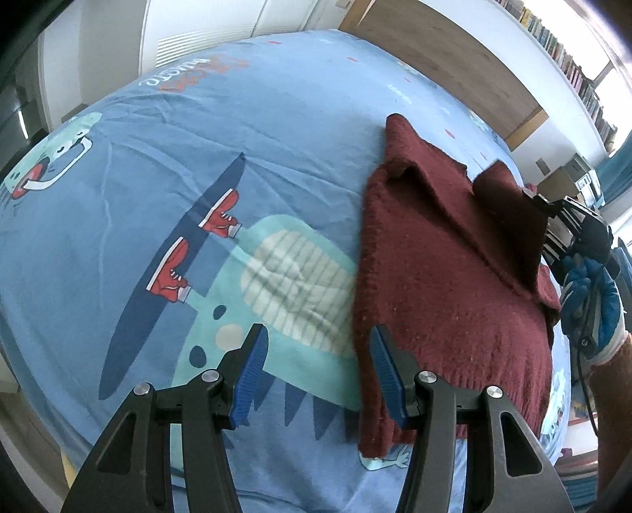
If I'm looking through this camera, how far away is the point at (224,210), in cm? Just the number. 21.2
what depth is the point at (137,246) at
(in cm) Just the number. 16.6
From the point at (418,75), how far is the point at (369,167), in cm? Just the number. 138.3
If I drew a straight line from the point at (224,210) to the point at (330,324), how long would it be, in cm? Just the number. 14.0
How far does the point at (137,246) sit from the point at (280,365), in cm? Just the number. 15.5
